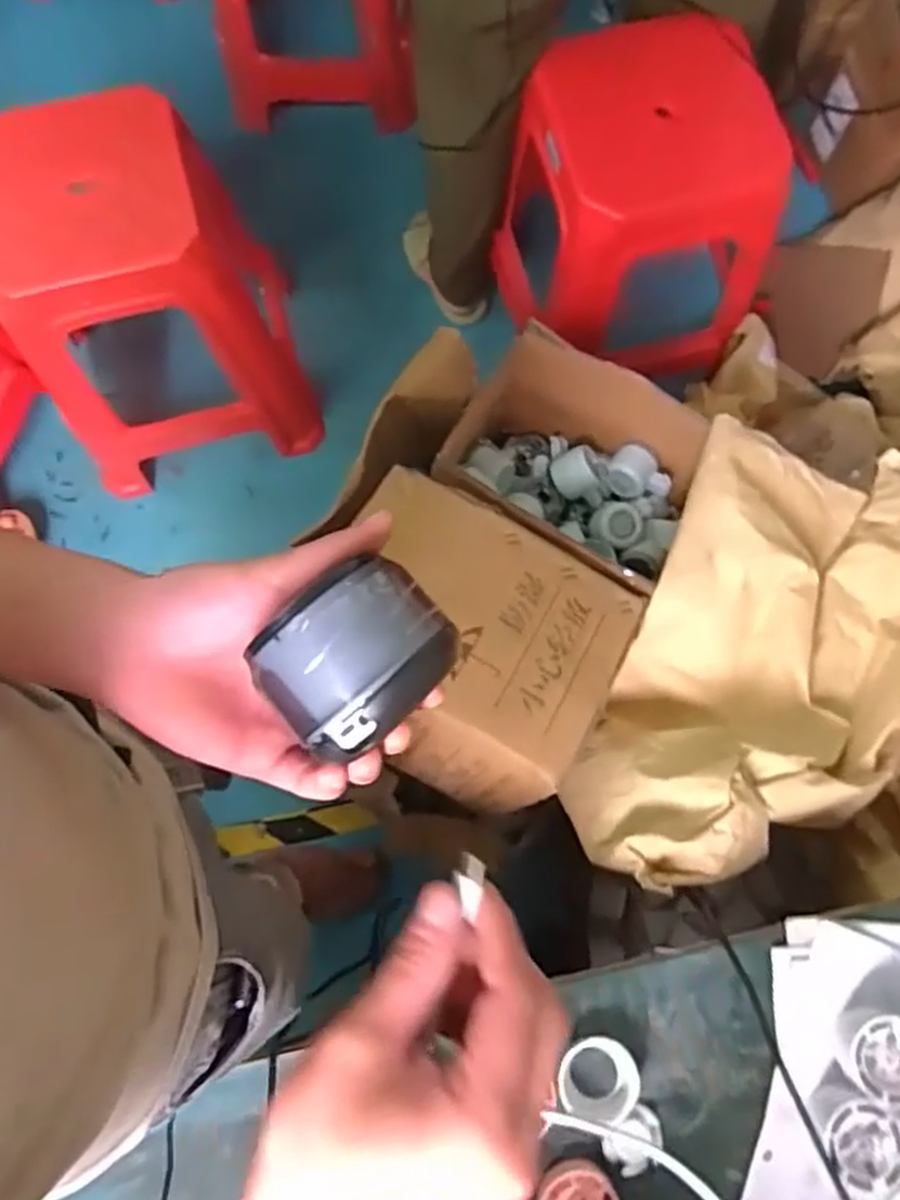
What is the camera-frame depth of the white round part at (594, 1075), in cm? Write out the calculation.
Opposite edges: (600, 1036), (600, 1124)
True span across the view ≈ 6.2 cm
Span in pixels = 1124 − 1036 = 88 px
Focal length ≈ 810 px
Depth = focal length × true span ÷ span in pixels = 810 × 6.2 ÷ 88 = 57.1 cm
